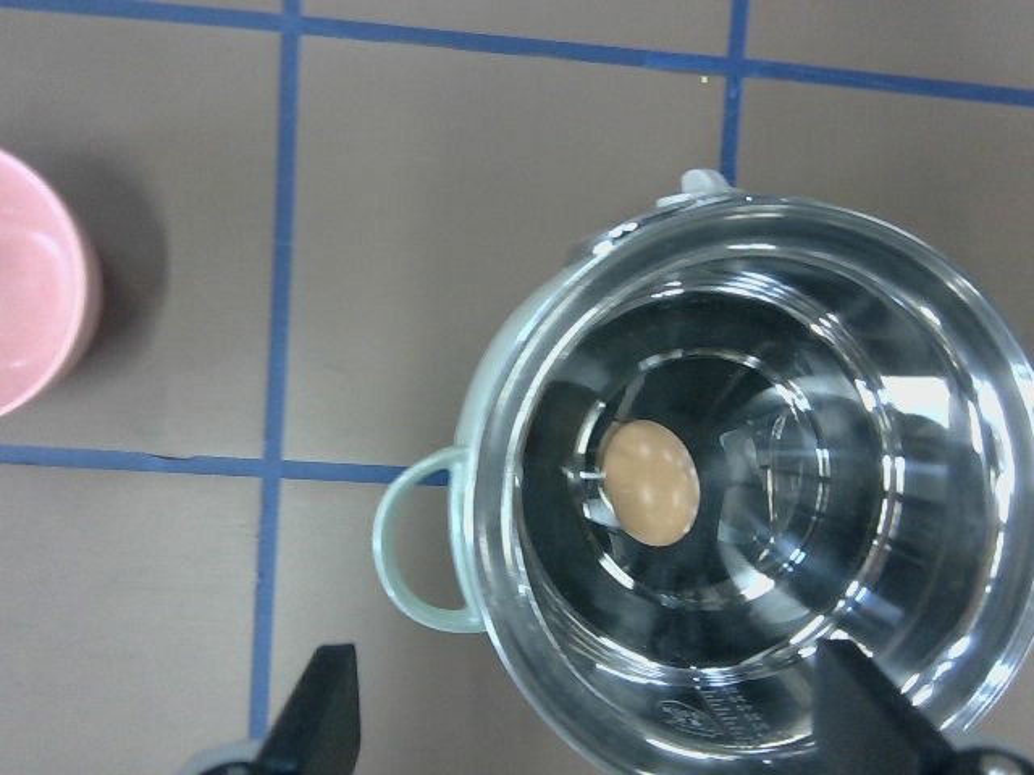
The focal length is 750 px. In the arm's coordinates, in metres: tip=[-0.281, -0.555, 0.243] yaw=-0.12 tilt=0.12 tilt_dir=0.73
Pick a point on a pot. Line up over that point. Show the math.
Pot: pixel (506, 557)
Going straight down, the gripper lands at: (529, 535)
Error right in the picture ≈ -0.008 m
Error up in the picture ≈ -0.006 m
Picture right, in the arm's axes = (cos(yaw), sin(yaw)) = (cos(-0.12), sin(-0.12)) = (0.993, -0.120)
Picture up, in the arm's axes = (-sin(yaw), cos(yaw)) = (0.120, 0.993)
Move = error right · picture right + error up · picture up = -0.008 · (0.993, -0.120) + (-0.006) · (0.120, 0.993) = (-0.009, -0.005) m
Goal = tip + move = (-0.281, -0.555) + (-0.009, -0.005) = (-0.290, -0.560) m
Distance to move = √((-0.009)² + (-0.005)²) = 0.010 m
Lined up to begin with (within 0.02 m)? 0.010 < 0.02, so yes
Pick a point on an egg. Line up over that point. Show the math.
Egg: pixel (650, 481)
Going straight down, the gripper lands at: (529, 535)
Error right in the picture ≈ 0.059 m
Error up in the picture ≈ 0.013 m
Picture right, in the arm's axes = (cos(yaw), sin(yaw)) = (cos(-0.12), sin(-0.12)) = (0.993, -0.120)
Picture up, in the arm's axes = (-sin(yaw), cos(yaw)) = (0.120, 0.993)
Move = error right · picture right + error up · picture up = 0.059 · (0.993, -0.120) + 0.013 · (0.120, 0.993) = (0.060, 0.006) m
Goal = tip + move = (-0.281, -0.555) + (0.060, 0.006) = (-0.221, -0.549) m
Distance to move = √(0.060² + 0.006²) = 0.060 m
Lined up to begin with (within 0.02 m)? 0.060 ≥ 0.02, so no
